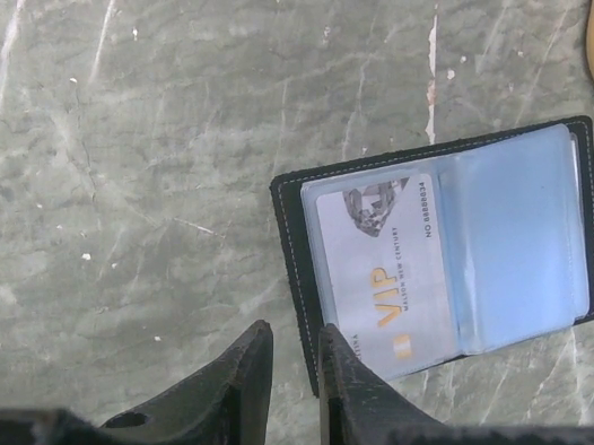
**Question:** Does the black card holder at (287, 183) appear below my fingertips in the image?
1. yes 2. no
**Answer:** 2

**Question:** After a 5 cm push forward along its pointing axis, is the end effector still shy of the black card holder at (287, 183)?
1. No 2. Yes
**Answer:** 2

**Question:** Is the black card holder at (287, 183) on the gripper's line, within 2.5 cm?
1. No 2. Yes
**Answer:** 2

